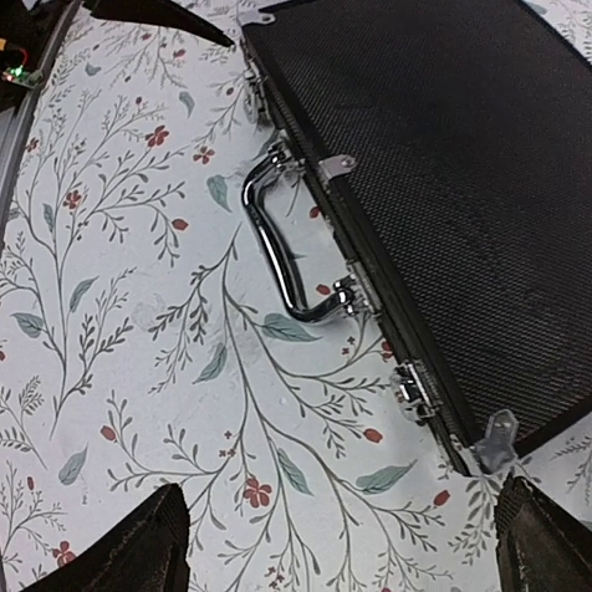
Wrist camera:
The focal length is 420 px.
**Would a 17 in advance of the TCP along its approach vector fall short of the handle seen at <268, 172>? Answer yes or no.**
no

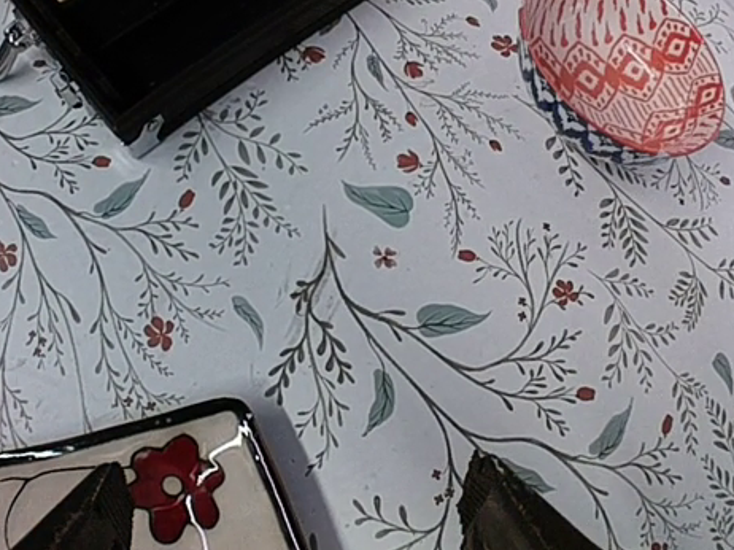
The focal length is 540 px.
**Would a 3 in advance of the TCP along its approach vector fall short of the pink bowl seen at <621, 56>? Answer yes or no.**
yes

